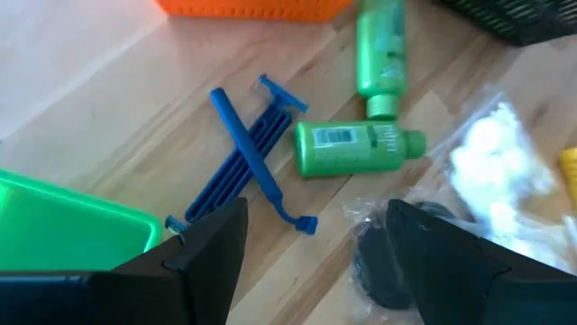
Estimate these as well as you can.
the green bottle seen at x=345, y=147 horizontal side vs hand ... right
the green bottle seen at x=345, y=147 forward offset from the jaw tips along the approach axis ... 3.7 inches
